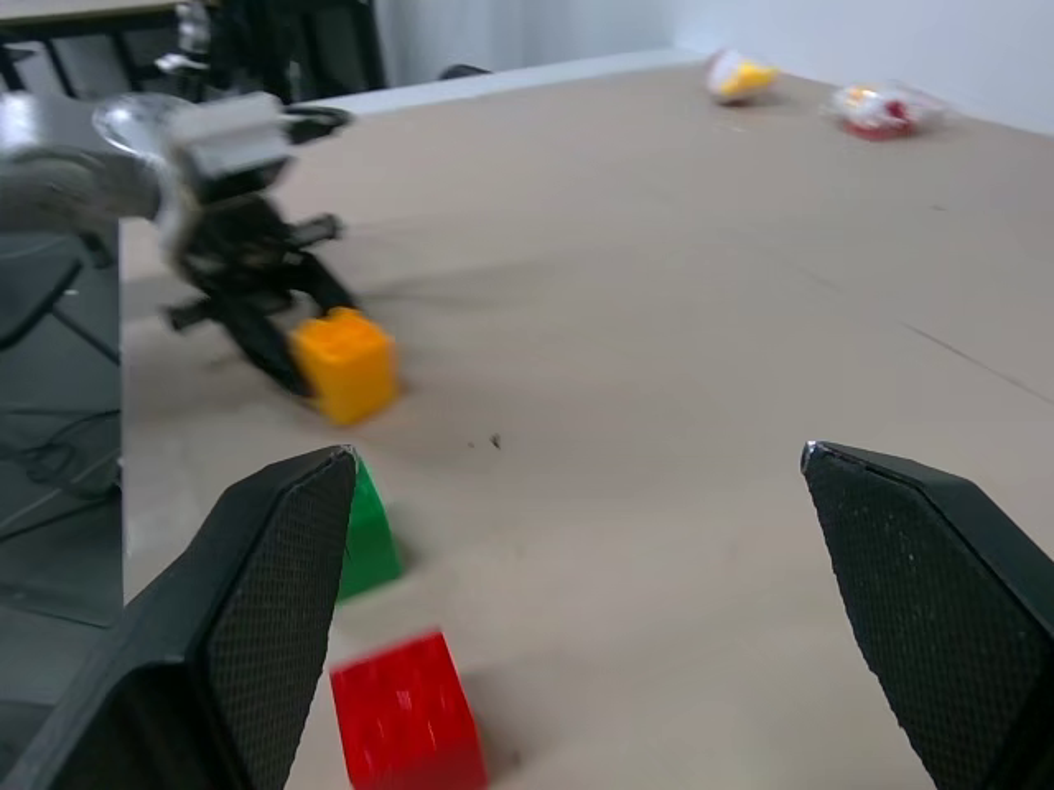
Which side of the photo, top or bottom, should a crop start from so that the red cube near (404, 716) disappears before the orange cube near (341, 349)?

Bottom

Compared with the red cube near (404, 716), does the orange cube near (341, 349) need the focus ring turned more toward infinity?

Yes

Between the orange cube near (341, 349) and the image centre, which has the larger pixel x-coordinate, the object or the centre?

The centre

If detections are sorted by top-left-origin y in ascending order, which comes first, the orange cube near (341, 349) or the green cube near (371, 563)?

The orange cube

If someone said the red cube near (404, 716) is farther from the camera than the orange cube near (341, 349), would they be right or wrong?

Wrong

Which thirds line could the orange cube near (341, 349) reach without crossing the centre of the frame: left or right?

Left

